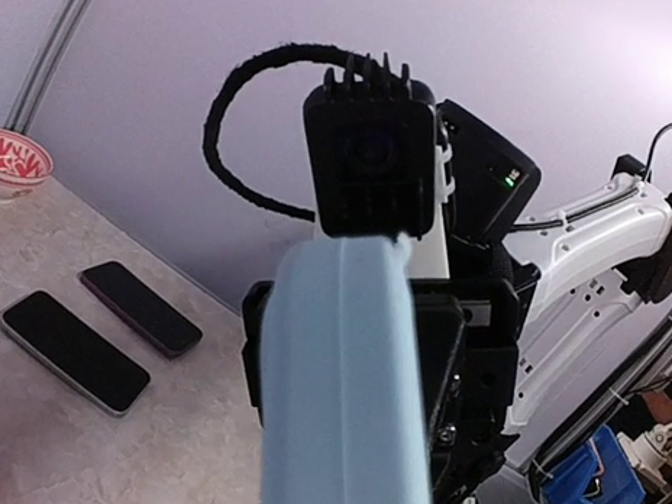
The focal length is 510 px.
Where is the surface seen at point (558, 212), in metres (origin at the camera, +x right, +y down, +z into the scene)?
(0.156, -0.030, 0.337)

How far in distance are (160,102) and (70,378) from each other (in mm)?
441

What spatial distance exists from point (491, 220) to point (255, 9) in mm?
537

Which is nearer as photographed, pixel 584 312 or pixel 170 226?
pixel 584 312

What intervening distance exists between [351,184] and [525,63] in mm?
573

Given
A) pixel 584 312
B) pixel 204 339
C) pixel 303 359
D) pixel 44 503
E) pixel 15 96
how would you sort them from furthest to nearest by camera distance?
pixel 15 96 > pixel 204 339 > pixel 584 312 > pixel 44 503 > pixel 303 359

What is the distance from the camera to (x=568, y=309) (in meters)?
0.45

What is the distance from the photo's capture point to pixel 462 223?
9.74 inches

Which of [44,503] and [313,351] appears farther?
[44,503]

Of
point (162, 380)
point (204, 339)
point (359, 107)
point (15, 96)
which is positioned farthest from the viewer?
point (15, 96)

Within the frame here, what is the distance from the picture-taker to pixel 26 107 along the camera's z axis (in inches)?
27.61

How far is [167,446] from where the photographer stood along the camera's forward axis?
16.03 inches

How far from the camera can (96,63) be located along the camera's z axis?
0.69 meters

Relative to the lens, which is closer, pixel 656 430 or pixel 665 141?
pixel 665 141

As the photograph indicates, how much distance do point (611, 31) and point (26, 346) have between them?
0.77m

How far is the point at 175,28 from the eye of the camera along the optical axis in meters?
0.66

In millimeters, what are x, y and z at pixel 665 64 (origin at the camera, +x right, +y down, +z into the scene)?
(453, -271, 579)

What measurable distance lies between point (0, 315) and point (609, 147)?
2.435ft

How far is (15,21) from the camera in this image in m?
0.57

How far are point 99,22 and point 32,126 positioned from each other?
20.5 centimetres

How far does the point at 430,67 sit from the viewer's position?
0.63 meters

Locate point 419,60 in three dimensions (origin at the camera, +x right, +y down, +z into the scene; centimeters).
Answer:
(10.6, -25.1, 63.1)

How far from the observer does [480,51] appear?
24.27 inches
